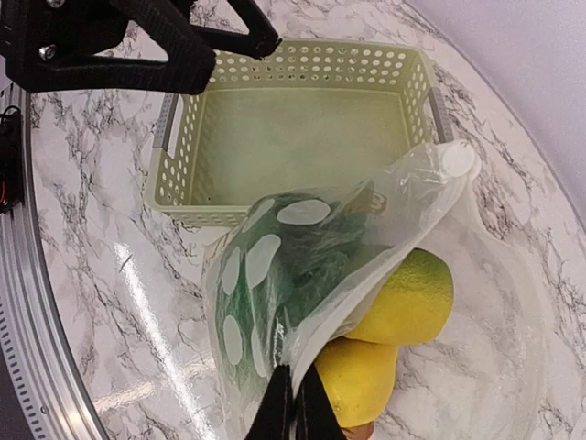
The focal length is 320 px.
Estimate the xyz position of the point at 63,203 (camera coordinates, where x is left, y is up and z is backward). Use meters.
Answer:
(0.305, 0.020, -0.361)

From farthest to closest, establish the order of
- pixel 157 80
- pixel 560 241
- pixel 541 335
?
1. pixel 560 241
2. pixel 541 335
3. pixel 157 80

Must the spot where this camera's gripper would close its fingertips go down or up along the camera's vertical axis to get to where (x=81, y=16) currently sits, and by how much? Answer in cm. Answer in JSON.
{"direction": "up", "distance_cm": 12.6}

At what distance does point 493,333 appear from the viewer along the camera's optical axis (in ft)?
0.984

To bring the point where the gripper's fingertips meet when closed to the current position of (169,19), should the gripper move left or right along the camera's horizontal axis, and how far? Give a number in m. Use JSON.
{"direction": "left", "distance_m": 0.036}

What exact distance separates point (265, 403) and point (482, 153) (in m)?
0.427

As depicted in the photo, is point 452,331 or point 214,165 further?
point 214,165

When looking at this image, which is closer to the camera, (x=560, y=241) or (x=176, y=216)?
(x=176, y=216)

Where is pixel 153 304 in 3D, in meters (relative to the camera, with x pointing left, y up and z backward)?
(0.146, -0.097, -0.321)

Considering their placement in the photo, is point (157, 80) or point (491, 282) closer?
point (157, 80)

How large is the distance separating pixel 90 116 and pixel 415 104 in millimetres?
460

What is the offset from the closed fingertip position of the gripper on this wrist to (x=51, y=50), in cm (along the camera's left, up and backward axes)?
(8.4, 11.1, 1.4)

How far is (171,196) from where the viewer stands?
303 millimetres

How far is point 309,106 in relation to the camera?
0.388 metres

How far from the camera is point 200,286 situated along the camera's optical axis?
32.6 centimetres

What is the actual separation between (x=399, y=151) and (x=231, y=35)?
0.918 ft

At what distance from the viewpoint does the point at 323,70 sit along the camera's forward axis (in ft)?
1.199

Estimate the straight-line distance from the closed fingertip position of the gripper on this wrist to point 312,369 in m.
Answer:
0.012

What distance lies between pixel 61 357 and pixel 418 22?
74.4 centimetres

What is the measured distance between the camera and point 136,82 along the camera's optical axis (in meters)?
0.090

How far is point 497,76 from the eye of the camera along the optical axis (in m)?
0.402

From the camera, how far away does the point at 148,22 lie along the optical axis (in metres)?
0.079

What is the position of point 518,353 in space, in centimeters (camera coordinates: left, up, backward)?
(-28.6, -16.7, -28.9)

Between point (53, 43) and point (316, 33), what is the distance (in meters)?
0.442

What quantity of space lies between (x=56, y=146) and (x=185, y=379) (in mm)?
387

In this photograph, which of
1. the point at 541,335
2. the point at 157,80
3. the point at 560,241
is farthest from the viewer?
the point at 560,241

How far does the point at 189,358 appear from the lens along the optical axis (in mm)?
303
